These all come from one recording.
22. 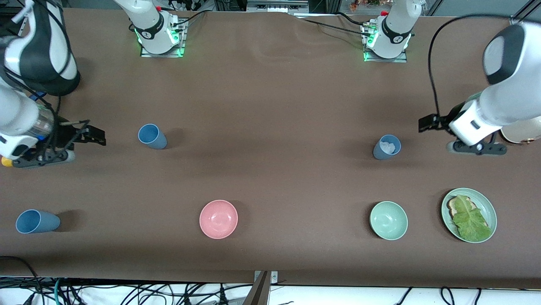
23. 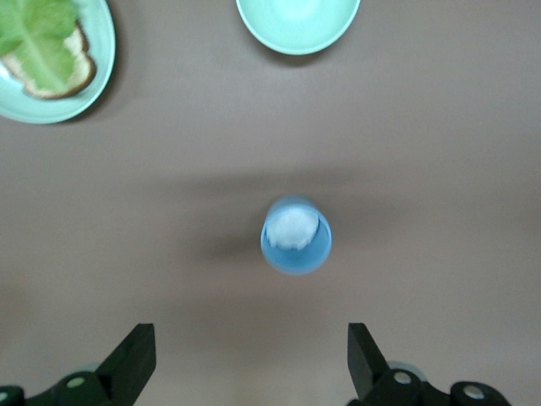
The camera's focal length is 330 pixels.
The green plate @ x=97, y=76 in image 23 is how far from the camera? Maybe 39.9 cm.
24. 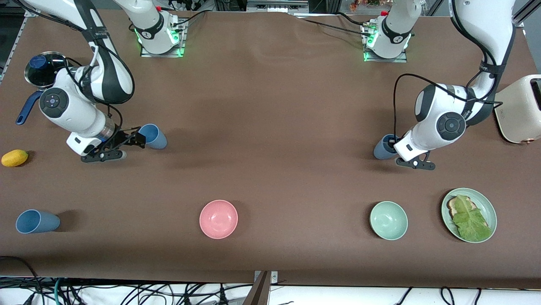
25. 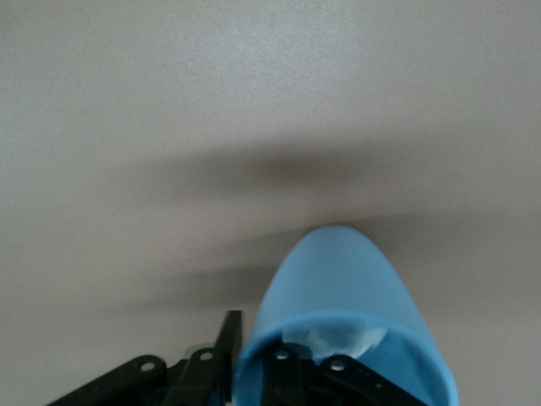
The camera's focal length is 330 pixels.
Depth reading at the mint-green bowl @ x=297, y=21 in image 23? The mint-green bowl @ x=297, y=21 in image 23 sits about 38.6 cm away.
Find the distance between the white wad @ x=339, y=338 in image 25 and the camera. The white wad @ x=339, y=338 in image 25 sits about 18.8 cm away.
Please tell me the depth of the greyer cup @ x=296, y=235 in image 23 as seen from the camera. Roughly 44.6 cm from the viewpoint.
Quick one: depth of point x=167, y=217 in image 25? Roughly 20.8 cm from the viewpoint.
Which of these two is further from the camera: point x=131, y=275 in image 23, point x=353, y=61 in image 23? My answer is point x=131, y=275 in image 23.
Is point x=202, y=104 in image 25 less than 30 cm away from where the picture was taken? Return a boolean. True
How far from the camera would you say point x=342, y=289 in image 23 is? About 49.8 cm.
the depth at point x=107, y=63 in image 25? The camera is 18.3 cm from point x=107, y=63 in image 25.
